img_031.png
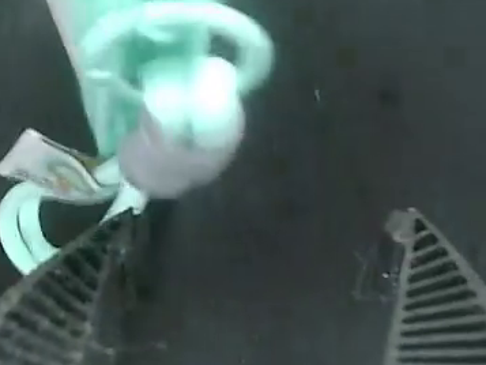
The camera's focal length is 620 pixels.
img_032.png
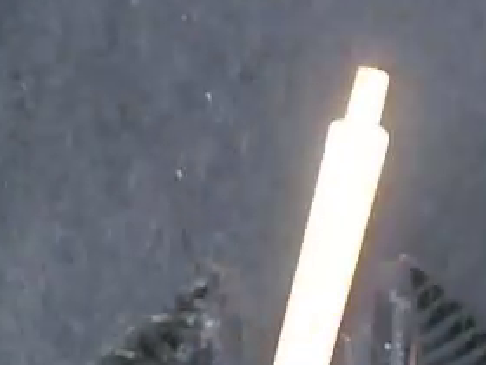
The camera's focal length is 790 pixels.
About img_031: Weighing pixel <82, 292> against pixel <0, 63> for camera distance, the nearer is pixel <82, 292>.
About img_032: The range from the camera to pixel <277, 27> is 0.142 m.
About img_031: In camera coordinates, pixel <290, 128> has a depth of 0.274 m.
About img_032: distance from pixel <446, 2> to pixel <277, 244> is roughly 0.056 m
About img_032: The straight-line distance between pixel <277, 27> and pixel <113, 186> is 0.042 m.
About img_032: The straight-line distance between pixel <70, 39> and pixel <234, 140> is 0.034 m.
